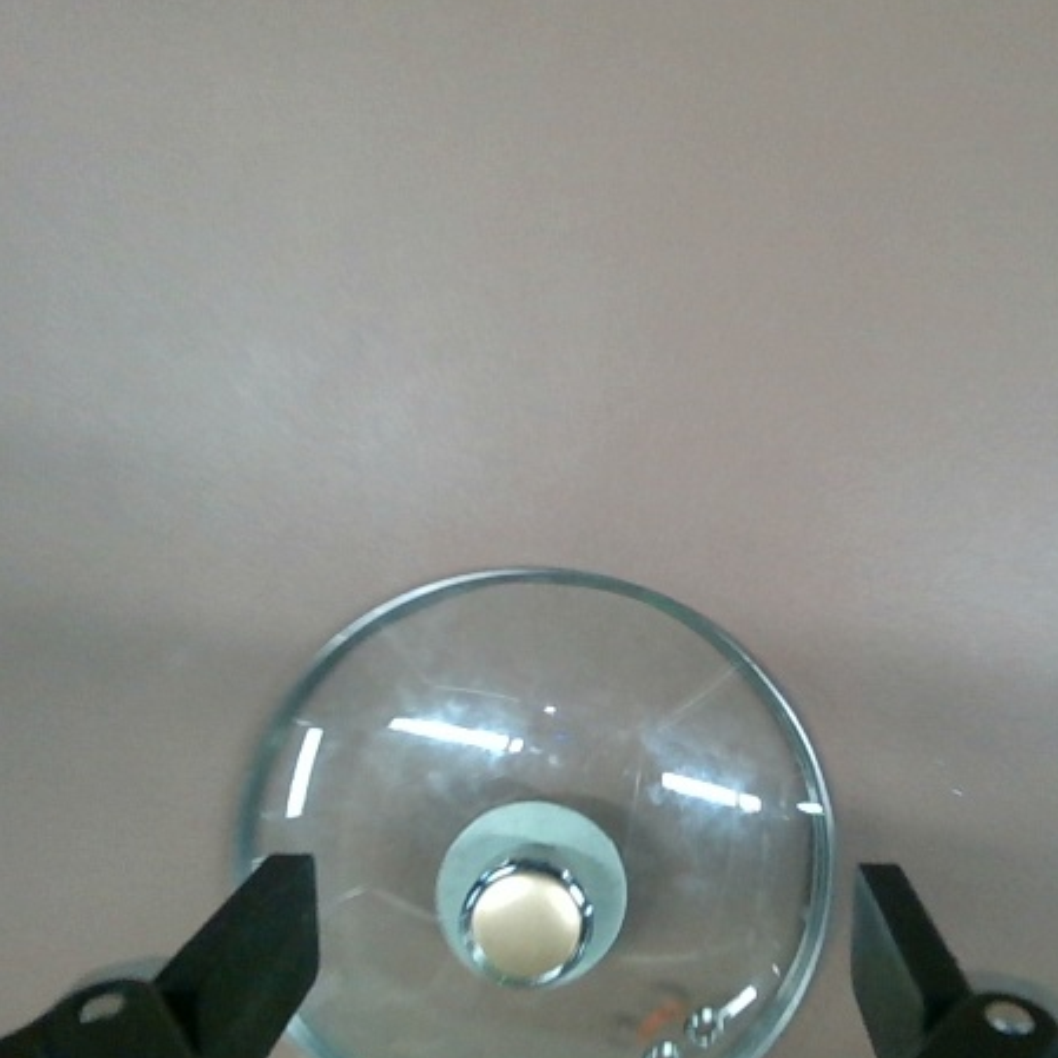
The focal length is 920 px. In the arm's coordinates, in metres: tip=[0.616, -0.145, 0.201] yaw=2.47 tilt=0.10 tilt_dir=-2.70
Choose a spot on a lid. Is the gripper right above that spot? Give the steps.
Lid: pixel (550, 790)
Spot straight below the gripper: (597, 719)
Error right in the image ≈ -0.020 m
Error up in the image ≈ -0.028 m
Image right, in the arm's axes = (cos(yaw), sin(yaw)) = (cos(2.47), sin(2.47)) = (-0.783, 0.622)
Image up, in the arm's axes = (-sin(yaw), cos(yaw)) = (-0.622, -0.783)
Move = error right × image right + error up × image up = -0.020 × (-0.783, 0.622) + (-0.028) × (-0.622, -0.783) = (0.033, 0.009) m
Goal = tip + move = (0.616, -0.145) + (0.033, 0.009) = (0.649, -0.136) m
Length of the move = √(0.033² + 0.009²) = 0.034 m
Lined up (within 0.02 m)? 0.034 ≥ 0.02, so no
